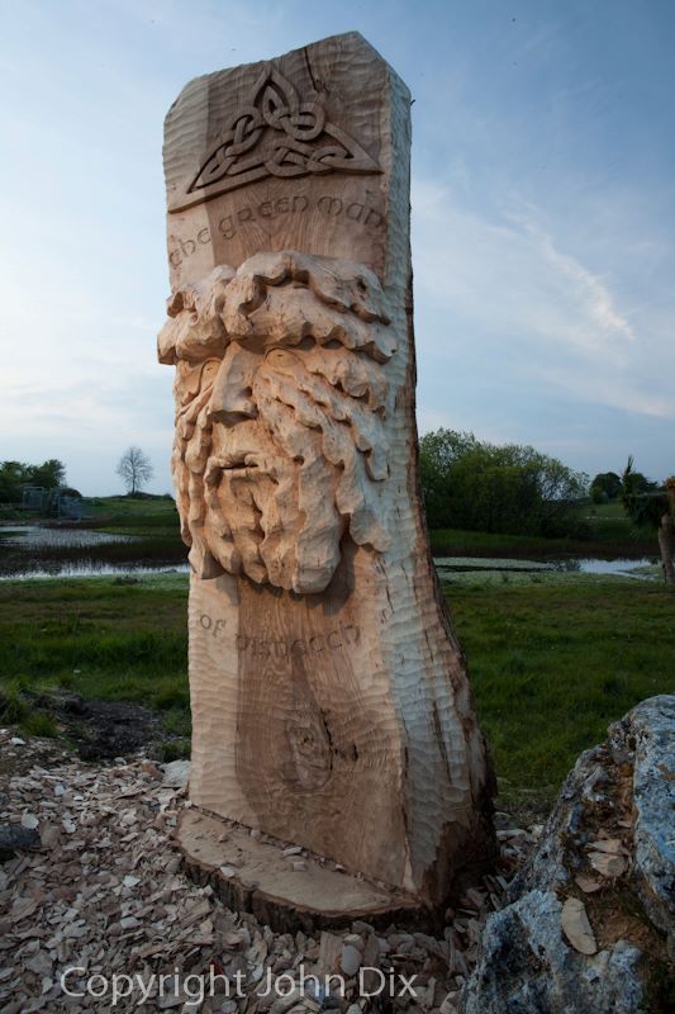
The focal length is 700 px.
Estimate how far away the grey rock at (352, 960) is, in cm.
256.5
